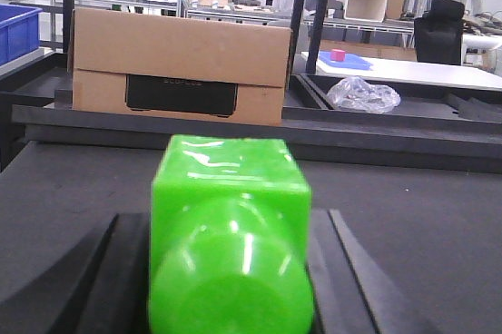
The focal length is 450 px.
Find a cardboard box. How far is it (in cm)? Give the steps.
Location: (155, 65)
Edges: (75, 58), (284, 79)
Size in the image = sqrt((284 - 75)^2 + (79 - 58)^2) = 210 px
Actual size ≈ 43.8 cm
Depth = focal length * actual size / size in the image = 450 * 43.8 / 210 = 93.9 cm
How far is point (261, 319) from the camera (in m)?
0.074
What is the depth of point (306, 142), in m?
0.981
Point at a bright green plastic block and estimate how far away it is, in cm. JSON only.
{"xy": [231, 289], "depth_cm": 7.4}
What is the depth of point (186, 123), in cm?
94.5
